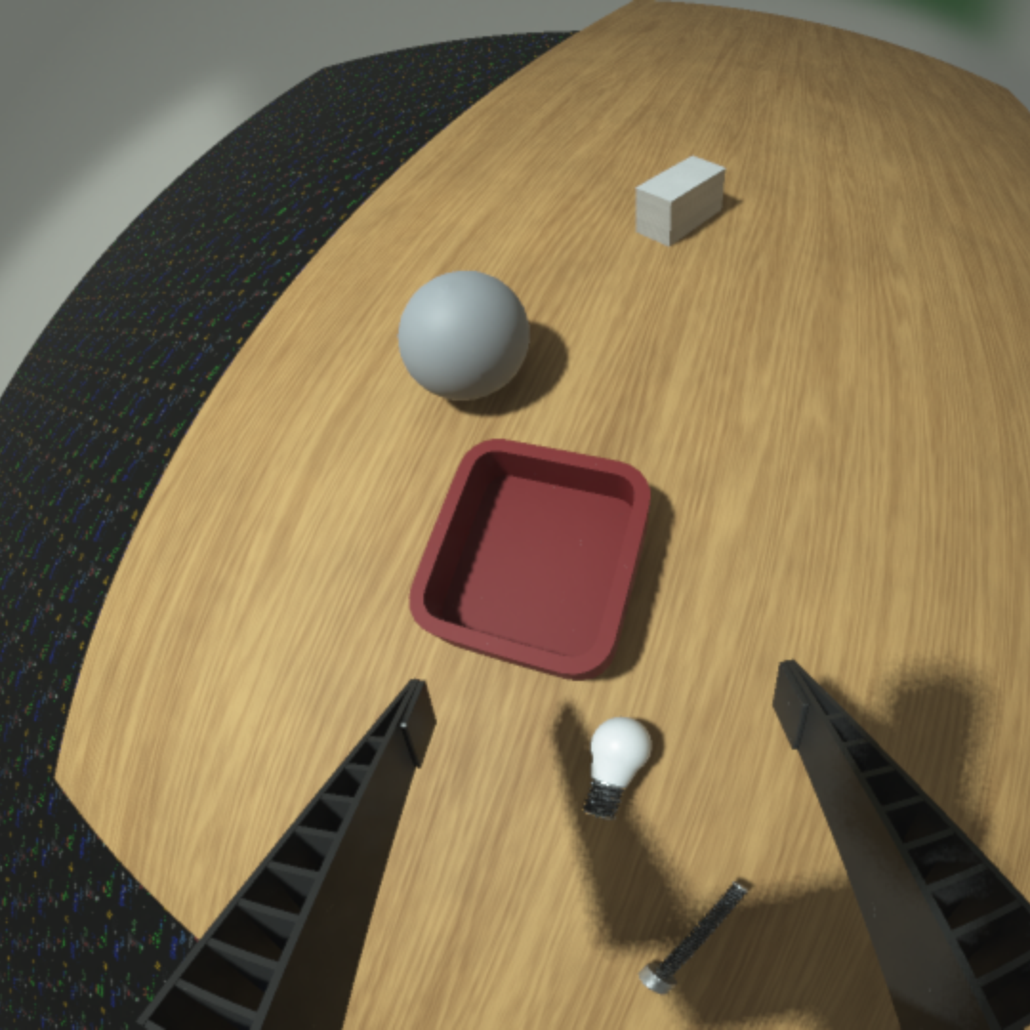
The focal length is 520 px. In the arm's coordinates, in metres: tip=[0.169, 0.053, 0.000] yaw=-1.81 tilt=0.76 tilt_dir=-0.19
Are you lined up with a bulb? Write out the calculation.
Bulb: pixel (615, 763)
Spot straight below the gripper: (611, 710)
Offset right in the image ≈ 0.001 m
Offset up in the image ≈ -0.021 m
Image right, in the arm's axes = (cos(yaw), sin(yaw)) = (cos(-1.81), sin(-1.81)) = (-0.237, -0.972)
Image up, in the arm's axes = (-sin(yaw), cos(yaw)) = (0.972, -0.237)
Move = offset right * image right + offset up * image up = 0.001 * (-0.237, -0.972) + (-0.021) * (0.972, -0.237) = (-0.021, 0.004) m
Goal = tip + move = (0.169, 0.053) + (-0.021, 0.004) = (0.148, 0.057) m
Distance to move = sqrt((-0.021)^2 + 0.004^2) = 0.021 m
Lined up (within 0.02 m)? 0.021 >= 0.02, so no
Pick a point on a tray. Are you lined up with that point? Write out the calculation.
Tray: pixel (535, 557)
Spot straight below the gripper: (611, 710)
Offset right in the image ≈ -0.031 m
Offset up in the image ≈ 0.067 m
Image right, in the arm's axes = (cos(yaw), sin(yaw)) = (cos(-1.81), sin(-1.81)) = (-0.237, -0.972)
Image up, in the arm's axes = (-sin(yaw), cos(yaw)) = (0.972, -0.237)
Move = offset right * image right + offset up * image up = -0.031 * (-0.237, -0.972) + 0.067 * (0.972, -0.237) = (0.072, 0.014) m
Goal = tip + move = (0.169, 0.053) + (0.072, 0.014) = (0.241, 0.067) m
Distance to move = sqrt(0.072^2 + 0.014^2) = 0.073 m
Lined up (within 0.02 m)? 0.073 >= 0.02, so no
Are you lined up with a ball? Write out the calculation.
Ball: pixel (464, 334)
Spot straight below the gripper: (611, 710)
Offset right in the image ≈ -0.054 m
Offset up in the image ≈ 0.153 m
Image right, in the arm's axes = (cos(yaw), sin(yaw)) = (cos(-1.81), sin(-1.81)) = (-0.237, -0.972)
Image up, in the arm's axes = (-sin(yaw), cos(yaw)) = (0.972, -0.237)
Move = offset right * image right + offset up * image up = -0.054 * (-0.237, -0.972) + 0.153 * (0.972, -0.237) = (0.162, 0.016) m
Goal = tip + move = (0.169, 0.053) + (0.162, 0.016) = (0.331, 0.069) m
Distance to move = sqrt(0.162^2 + 0.016^2) = 0.163 m
Lined up (within 0.02 m)? 0.163 >= 0.02, so no
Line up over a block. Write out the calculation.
Block: pixel (679, 199)
Spot straight below the gripper: (611, 710)
Offset right in the image ≈ 0.064 m
Offset up in the image ≈ 0.286 m
Image right, in the arm's axes = (cos(yaw), sin(yaw)) = (cos(-1.81), sin(-1.81)) = (-0.237, -0.972)
Image up, in the arm's axes = (-sin(yaw), cos(yaw)) = (0.972, -0.237)
Move = offset right * image right + offset up * image up = 0.064 * (-0.237, -0.972) + 0.286 * (0.972, -0.237) = (0.263, -0.130) m
Goal = tip + move = (0.169, 0.053) + (0.263, -0.130) = (0.432, -0.077) m
Distance to move = sqrt(0.263^2 + (-0.130)^2) = 0.293 m
Already lined up (within 0.02 m)? 0.293 >= 0.02, so no
